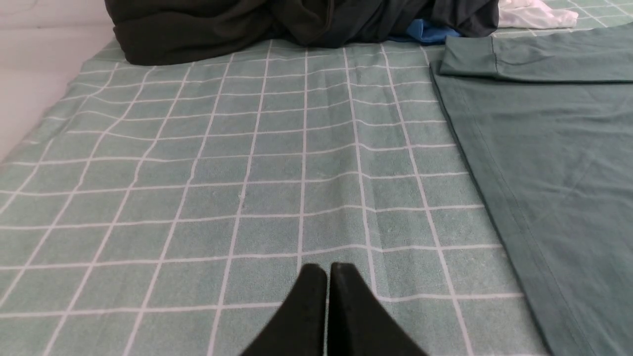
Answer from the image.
From the lens, the spot at (124,198) is about 36 cm away.
From the lens, the spot at (461,226) is about 31 cm away.
From the lens, the spot at (363,83) is about 48 cm away.
From the lens, the spot at (482,121) is about 40 cm away.
From the lens, the spot at (582,37) is about 55 cm away.
